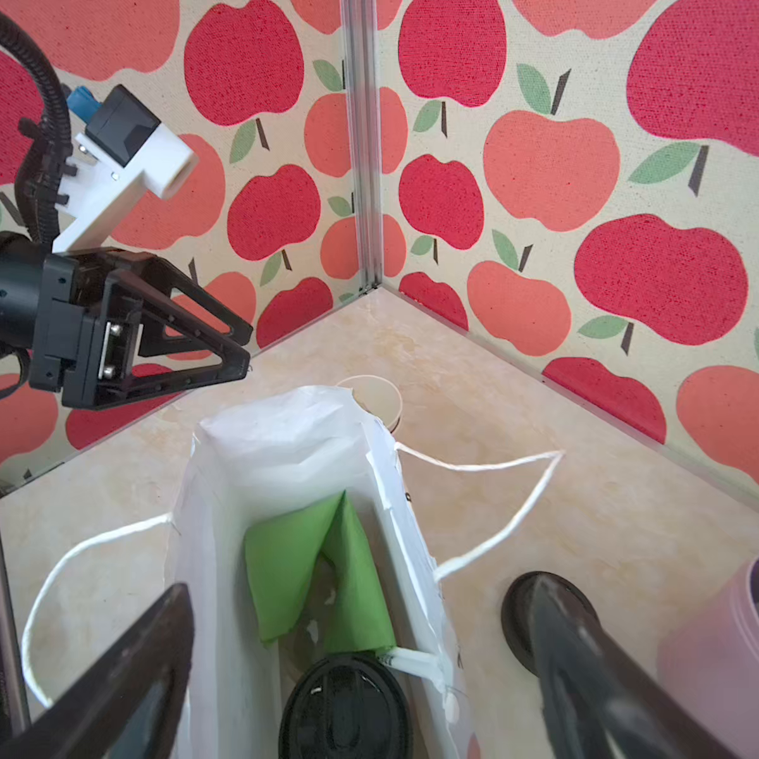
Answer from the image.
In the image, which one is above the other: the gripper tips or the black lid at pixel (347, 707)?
The gripper tips.

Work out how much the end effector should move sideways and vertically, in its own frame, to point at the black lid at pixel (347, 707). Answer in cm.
0.7 centimetres to the left / 22.5 centimetres down.

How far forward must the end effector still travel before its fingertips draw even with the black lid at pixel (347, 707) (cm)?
~9.4 centimetres.

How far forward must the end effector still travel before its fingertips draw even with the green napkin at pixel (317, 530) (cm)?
~18.9 centimetres.

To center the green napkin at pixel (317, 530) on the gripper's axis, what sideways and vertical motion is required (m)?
0.034 metres to the left / 0.177 metres down.

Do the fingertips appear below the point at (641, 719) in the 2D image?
No.

